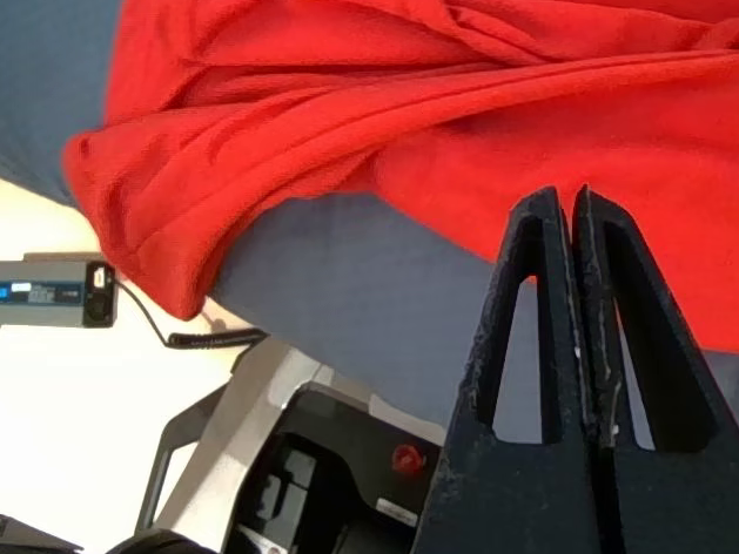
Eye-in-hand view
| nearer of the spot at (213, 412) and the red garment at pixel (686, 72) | The red garment at pixel (686, 72) |
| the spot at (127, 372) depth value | 129.5 cm |
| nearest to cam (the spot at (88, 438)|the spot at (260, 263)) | The spot at (260, 263) |
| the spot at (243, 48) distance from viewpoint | 33.7 cm |
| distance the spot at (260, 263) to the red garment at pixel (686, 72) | 21.3 cm |
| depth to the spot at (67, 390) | 137.5 cm |
